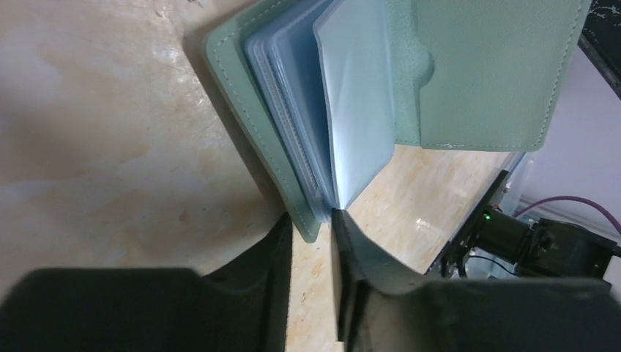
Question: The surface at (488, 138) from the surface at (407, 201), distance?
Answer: Somewhere around 12.4 cm.

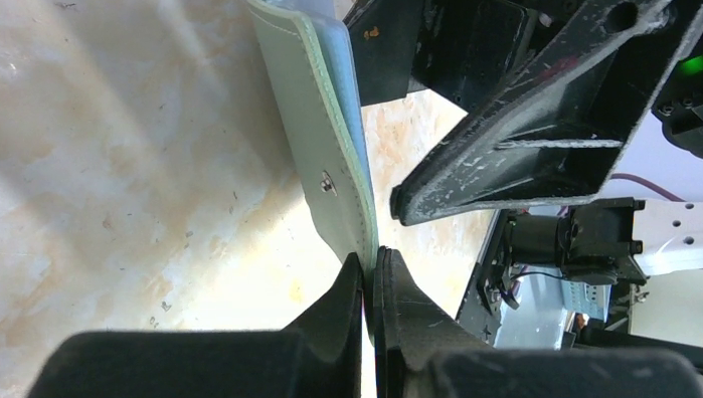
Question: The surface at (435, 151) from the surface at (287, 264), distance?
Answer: Somewhere around 12.2 cm.

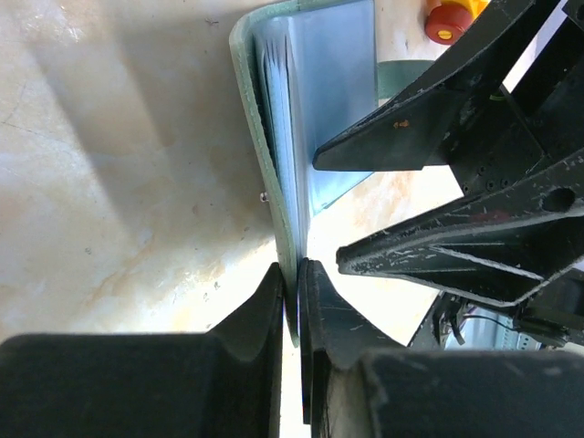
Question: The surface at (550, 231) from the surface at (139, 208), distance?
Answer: Somewhere around 15.1 cm.

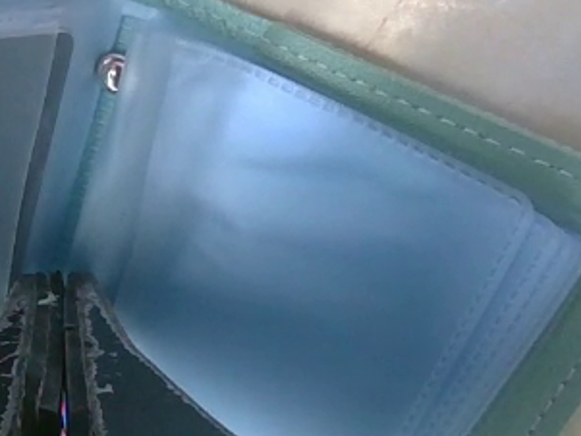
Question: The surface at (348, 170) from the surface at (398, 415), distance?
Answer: Somewhere around 3.6 cm.

